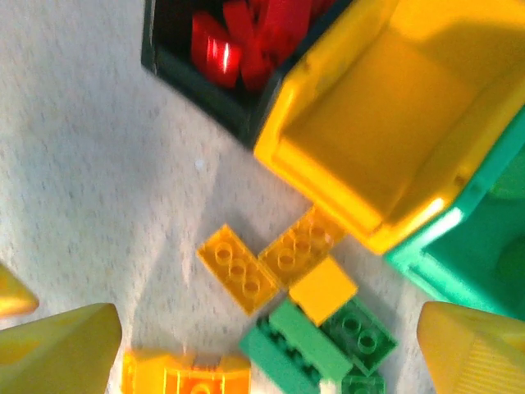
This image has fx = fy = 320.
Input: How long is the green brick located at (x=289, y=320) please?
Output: 64 mm
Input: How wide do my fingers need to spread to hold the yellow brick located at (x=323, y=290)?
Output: 38 mm
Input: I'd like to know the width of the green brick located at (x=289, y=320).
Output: 20 mm
